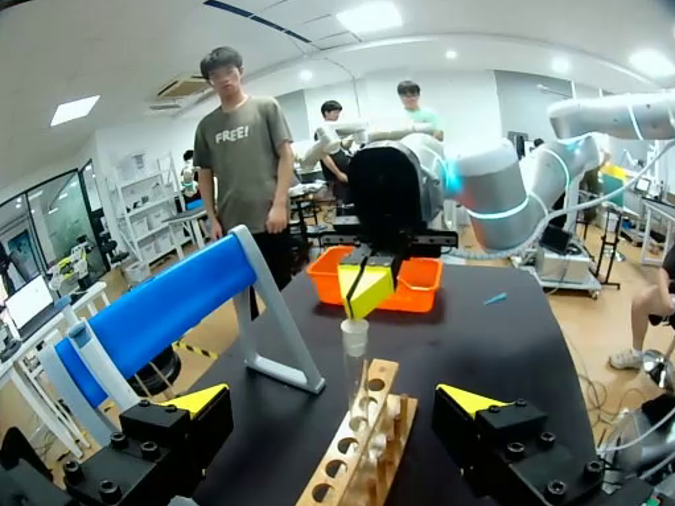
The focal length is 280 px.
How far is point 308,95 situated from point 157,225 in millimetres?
3792

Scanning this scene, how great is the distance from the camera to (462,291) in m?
0.629

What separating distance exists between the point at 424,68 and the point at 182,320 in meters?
5.496

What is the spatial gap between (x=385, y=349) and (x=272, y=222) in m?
0.710

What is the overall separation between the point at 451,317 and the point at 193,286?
48.5 cm

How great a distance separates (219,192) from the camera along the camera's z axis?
3.771 feet

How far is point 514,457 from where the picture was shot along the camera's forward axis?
0.047 m

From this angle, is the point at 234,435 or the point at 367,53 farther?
the point at 367,53

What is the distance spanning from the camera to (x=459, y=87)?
4.234 m

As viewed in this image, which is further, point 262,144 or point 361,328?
point 262,144

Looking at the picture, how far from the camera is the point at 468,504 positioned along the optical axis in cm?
19.6

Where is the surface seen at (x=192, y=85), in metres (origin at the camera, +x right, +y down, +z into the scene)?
(-2.050, -2.524, 3.149)

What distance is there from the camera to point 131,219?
3591 mm

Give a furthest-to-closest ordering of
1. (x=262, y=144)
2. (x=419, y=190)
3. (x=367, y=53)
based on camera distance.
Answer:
(x=367, y=53), (x=262, y=144), (x=419, y=190)

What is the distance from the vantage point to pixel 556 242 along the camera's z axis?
5.512 feet

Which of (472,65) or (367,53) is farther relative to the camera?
(472,65)

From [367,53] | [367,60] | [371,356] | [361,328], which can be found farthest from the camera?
[367,60]

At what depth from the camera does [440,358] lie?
44.1 centimetres

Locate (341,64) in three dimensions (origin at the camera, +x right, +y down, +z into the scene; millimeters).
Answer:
(86, -3054, 3760)

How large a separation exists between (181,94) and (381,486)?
4837 mm

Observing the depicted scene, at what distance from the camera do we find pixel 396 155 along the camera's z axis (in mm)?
235

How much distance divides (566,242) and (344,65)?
4.020 m

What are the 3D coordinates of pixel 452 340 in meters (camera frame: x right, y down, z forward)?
(0.219, 0.160, 0.480)
